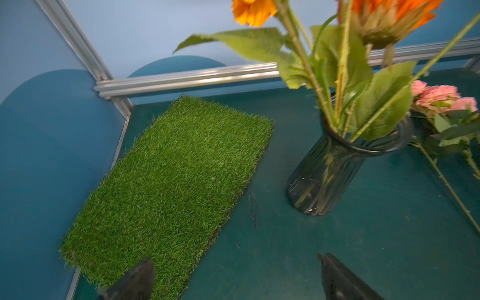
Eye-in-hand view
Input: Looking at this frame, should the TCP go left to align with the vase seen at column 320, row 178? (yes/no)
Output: no
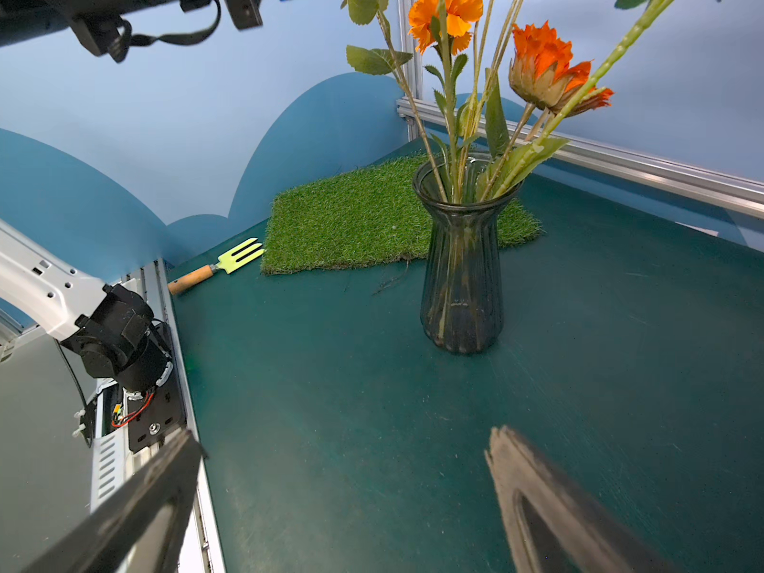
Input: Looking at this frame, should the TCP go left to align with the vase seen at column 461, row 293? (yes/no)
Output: no
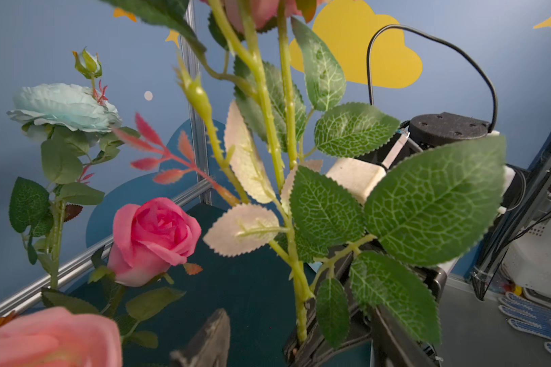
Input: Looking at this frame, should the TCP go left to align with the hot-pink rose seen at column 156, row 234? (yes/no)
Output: yes
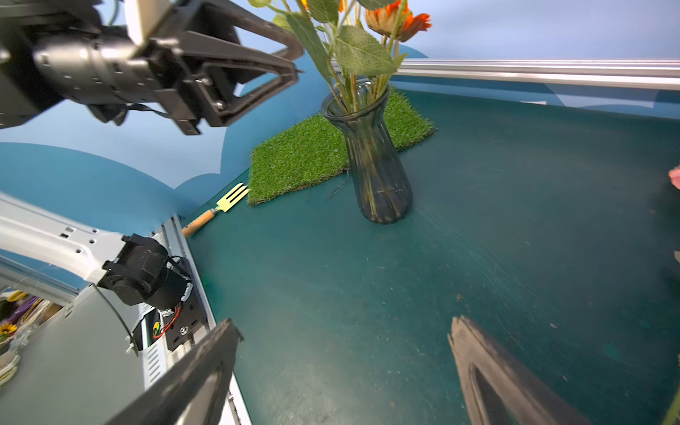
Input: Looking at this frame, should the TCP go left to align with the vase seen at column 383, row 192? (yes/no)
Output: no
